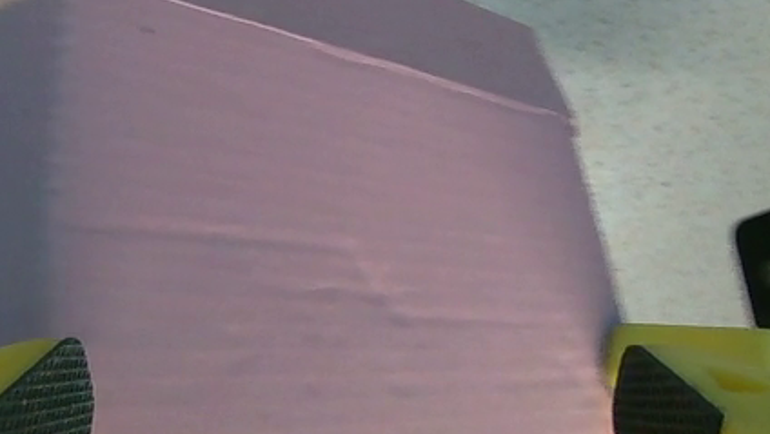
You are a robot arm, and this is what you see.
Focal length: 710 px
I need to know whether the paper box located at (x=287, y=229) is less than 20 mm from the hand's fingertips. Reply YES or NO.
NO.

